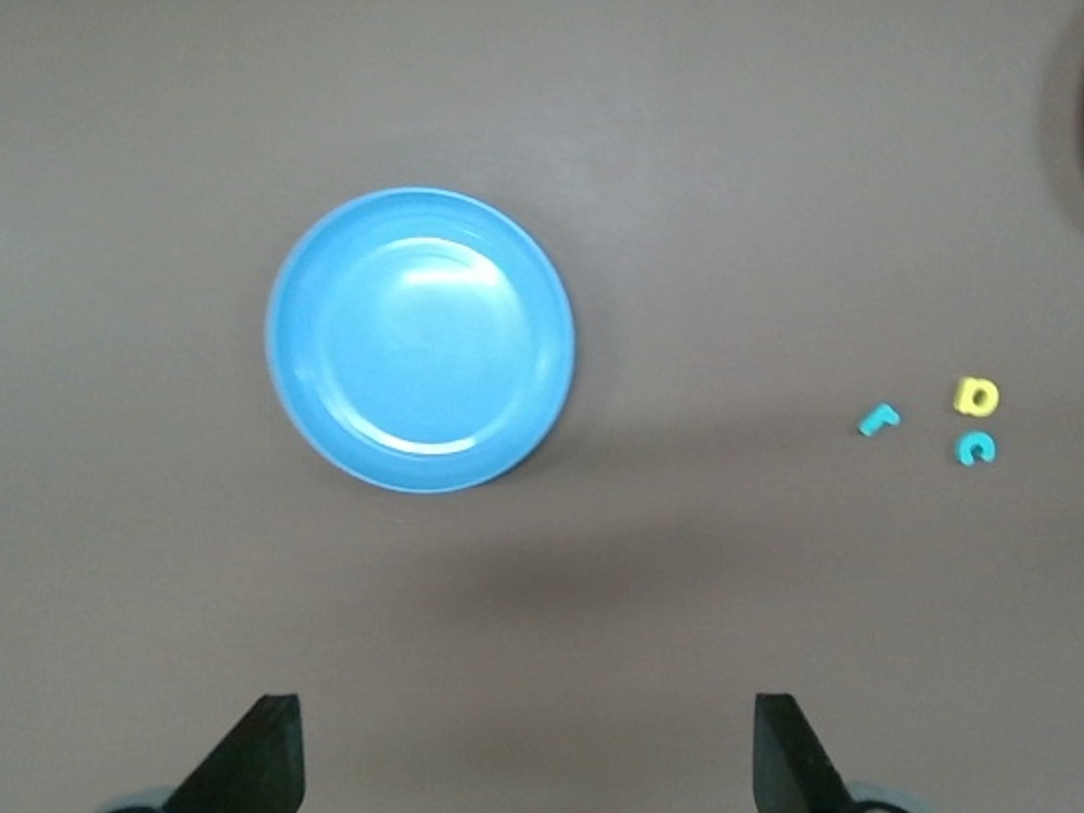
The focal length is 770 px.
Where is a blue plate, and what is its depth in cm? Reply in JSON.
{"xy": [421, 338], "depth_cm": 51.6}
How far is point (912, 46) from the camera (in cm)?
49.2
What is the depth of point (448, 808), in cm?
57.7
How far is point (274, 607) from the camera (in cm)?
55.2
